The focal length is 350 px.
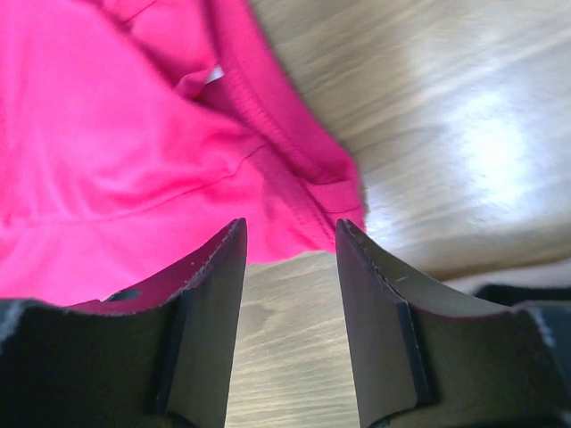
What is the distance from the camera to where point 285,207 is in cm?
19.1

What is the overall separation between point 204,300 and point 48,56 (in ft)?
0.652

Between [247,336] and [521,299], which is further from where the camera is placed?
[247,336]

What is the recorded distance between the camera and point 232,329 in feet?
0.379

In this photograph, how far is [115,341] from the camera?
0.046 m

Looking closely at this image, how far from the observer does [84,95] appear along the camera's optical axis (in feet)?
0.679

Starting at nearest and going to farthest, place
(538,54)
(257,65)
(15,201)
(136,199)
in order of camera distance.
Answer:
(538,54), (257,65), (136,199), (15,201)

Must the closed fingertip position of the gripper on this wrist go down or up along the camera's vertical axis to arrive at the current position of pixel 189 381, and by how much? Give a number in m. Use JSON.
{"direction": "down", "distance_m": 0.023}

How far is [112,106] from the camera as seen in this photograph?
0.202 metres

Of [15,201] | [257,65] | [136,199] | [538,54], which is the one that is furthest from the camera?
[15,201]

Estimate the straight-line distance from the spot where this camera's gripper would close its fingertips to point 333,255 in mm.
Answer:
88

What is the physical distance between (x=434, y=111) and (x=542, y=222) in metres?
0.076

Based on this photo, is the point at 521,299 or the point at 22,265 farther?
the point at 22,265

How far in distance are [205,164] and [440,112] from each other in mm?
120

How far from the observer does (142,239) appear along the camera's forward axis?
0.760 feet

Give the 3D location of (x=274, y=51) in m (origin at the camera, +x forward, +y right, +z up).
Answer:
(0.166, -0.004, 0.065)

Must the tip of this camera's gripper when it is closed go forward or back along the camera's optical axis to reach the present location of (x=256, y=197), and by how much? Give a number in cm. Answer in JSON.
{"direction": "forward", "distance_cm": 4.3}

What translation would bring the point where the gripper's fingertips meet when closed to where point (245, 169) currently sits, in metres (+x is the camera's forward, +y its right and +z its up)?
(0.037, -0.018, 0.028)

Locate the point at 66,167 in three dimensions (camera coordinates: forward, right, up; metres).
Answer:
(0.228, -0.141, 0.014)

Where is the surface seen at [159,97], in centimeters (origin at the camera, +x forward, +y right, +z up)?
(18.6, -6.5, 4.9)

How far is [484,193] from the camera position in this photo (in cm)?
16.3

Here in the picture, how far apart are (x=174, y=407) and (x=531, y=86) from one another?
0.552ft

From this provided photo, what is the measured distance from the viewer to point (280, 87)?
17.2 centimetres

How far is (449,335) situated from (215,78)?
0.163 m

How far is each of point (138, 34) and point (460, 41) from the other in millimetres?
153

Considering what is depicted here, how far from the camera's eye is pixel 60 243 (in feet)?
0.863
